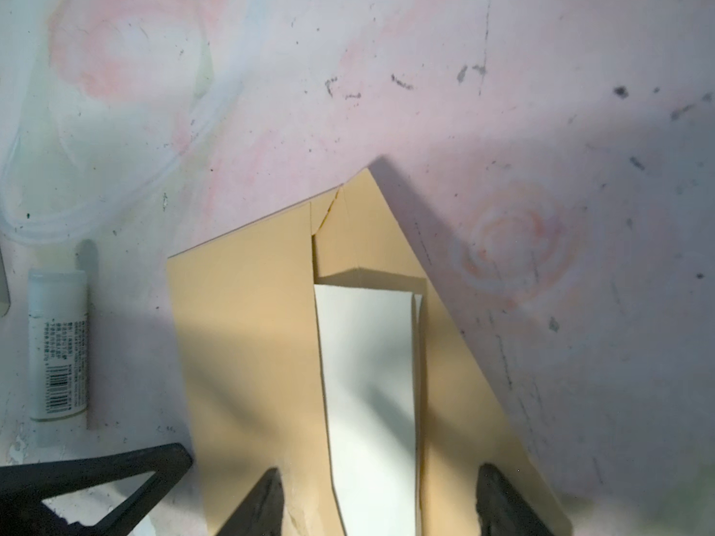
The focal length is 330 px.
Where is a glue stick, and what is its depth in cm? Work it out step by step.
Position in the image: (57, 345)
Edge pixels: (57, 272), (59, 419)
Span in pixels = sqrt((59 - 57)**2 + (419 - 272)**2) = 147 px
True span ~ 8.1 cm
Distance = focal length * true span / span in pixels = 330 * 8.1 / 147 = 18.2 cm
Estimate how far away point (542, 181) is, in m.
0.104
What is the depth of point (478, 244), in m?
0.112
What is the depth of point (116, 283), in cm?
19.5
